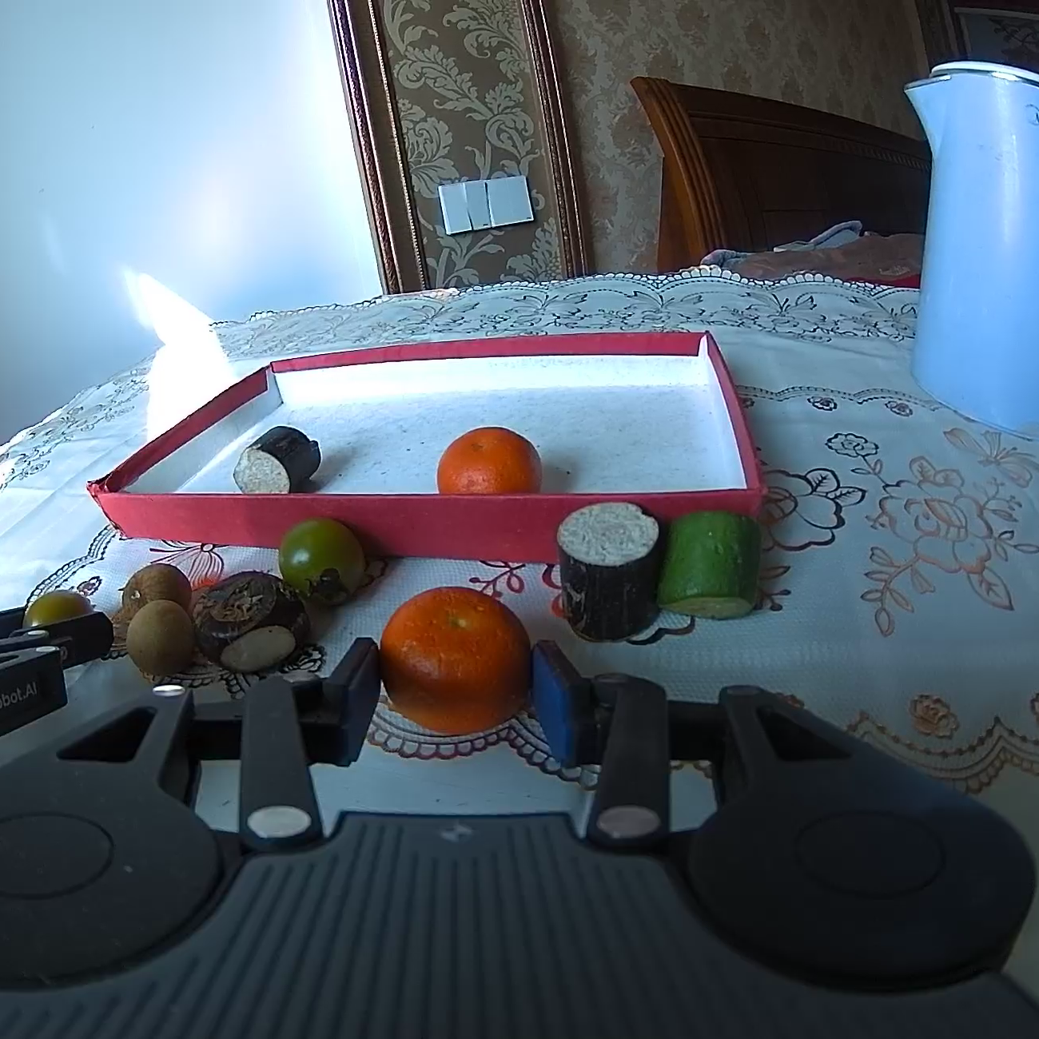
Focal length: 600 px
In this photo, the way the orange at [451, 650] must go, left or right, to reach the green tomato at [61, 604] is left.
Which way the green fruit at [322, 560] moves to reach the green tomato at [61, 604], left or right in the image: left.
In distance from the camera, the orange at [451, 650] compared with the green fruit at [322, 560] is closer.
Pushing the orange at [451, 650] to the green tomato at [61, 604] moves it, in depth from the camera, farther
